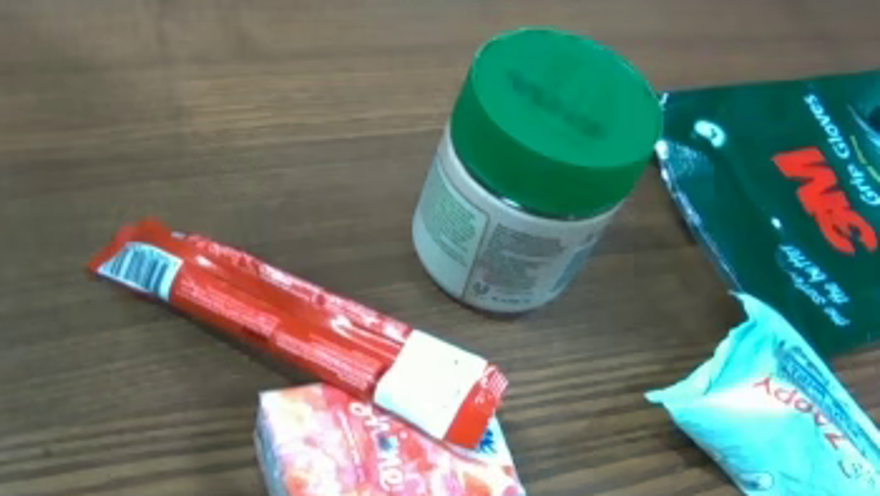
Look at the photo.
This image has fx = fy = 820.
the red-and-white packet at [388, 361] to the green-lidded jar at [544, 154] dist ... 0.079 m
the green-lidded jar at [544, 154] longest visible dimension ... 0.100 m
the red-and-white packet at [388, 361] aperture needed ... 0.025 m
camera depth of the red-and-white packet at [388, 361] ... 0.252 m
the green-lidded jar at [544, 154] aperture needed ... 0.063 m
